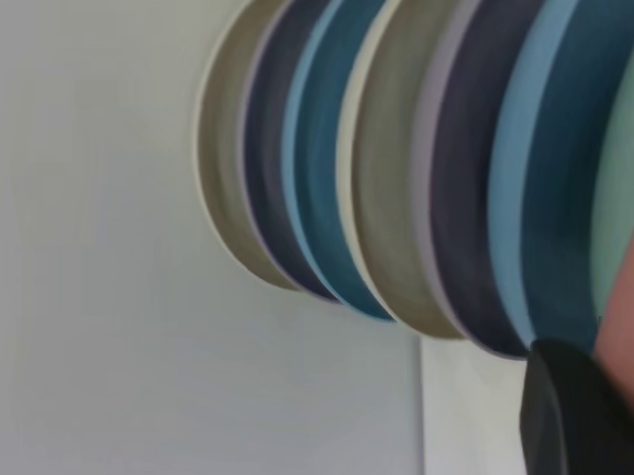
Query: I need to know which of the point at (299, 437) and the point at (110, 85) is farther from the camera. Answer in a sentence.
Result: The farther one is the point at (299, 437).
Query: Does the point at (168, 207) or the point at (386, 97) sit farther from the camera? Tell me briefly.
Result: Farther: the point at (168, 207)
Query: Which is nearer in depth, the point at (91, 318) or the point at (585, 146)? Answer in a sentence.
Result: The point at (585, 146) is nearer.
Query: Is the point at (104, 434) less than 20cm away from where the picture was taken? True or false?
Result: false
